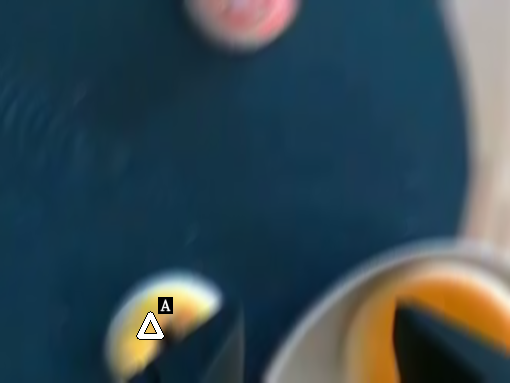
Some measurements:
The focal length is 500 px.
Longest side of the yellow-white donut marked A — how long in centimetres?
4.8

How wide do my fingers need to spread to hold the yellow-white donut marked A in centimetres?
2.1

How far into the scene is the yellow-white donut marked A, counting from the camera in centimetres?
19.6

